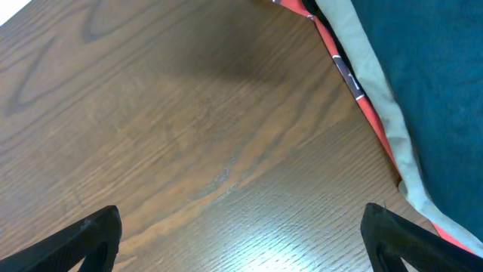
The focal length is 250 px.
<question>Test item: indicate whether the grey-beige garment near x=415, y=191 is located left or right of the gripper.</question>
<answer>Right.</answer>
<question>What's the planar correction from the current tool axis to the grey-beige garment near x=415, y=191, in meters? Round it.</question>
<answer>0.15 m right, then 0.06 m down.</answer>
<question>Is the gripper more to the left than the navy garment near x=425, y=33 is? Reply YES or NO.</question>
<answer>YES.</answer>
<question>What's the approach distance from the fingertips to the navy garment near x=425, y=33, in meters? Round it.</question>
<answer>0.14 m.</answer>
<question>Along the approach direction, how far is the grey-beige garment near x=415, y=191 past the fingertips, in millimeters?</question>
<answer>102 mm.</answer>
